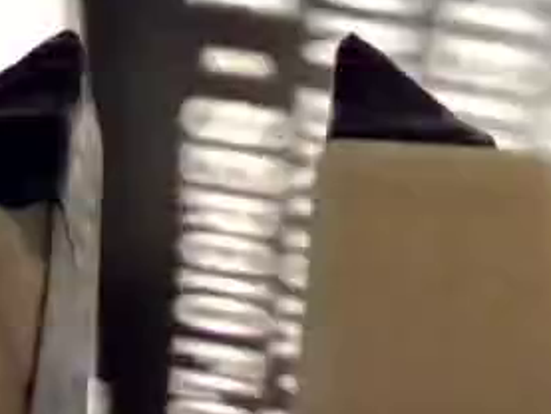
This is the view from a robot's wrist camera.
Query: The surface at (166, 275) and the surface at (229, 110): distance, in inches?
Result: 3.8 inches
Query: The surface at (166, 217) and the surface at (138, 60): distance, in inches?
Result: 3.1 inches
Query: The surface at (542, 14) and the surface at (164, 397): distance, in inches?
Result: 10.6 inches
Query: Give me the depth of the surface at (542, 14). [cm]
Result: 35.0 centimeters
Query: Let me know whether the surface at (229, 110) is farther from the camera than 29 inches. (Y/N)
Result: N
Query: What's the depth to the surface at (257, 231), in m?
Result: 0.431 meters
